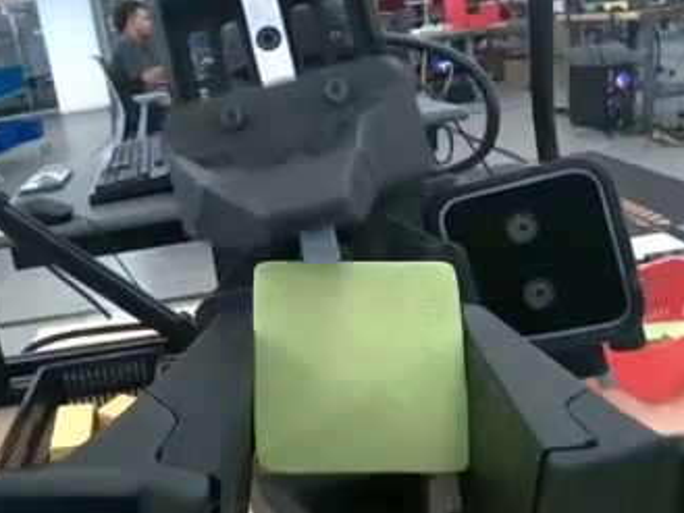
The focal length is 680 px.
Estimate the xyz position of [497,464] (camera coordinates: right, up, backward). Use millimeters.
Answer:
(16, -22, -75)

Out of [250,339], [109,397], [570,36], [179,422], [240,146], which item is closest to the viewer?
[179,422]

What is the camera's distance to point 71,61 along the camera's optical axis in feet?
13.840

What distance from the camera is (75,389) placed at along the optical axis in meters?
0.594

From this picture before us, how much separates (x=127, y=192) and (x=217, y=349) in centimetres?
104.3

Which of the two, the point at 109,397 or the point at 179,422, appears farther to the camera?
the point at 109,397

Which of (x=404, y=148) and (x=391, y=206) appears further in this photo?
(x=391, y=206)

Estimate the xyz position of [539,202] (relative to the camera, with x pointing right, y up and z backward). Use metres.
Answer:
(0.053, 0.015, -0.190)

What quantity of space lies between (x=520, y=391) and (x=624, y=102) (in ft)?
17.078

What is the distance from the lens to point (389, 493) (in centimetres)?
10.2

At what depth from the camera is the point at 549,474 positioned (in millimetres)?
64

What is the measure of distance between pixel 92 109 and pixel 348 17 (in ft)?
15.297

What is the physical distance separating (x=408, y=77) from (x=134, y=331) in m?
0.597

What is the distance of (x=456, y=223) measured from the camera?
7.71 inches

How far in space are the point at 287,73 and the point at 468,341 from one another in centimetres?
9.9

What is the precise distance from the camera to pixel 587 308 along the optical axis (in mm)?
190

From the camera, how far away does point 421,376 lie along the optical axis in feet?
0.301

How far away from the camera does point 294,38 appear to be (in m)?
0.179

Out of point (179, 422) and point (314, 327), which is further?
point (314, 327)

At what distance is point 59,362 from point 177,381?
57.4cm

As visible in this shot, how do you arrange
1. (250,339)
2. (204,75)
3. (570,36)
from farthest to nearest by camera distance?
(570,36), (204,75), (250,339)

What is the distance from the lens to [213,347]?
3.47 inches

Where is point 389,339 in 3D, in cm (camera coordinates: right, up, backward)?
(0.6, -1.1, -9.3)
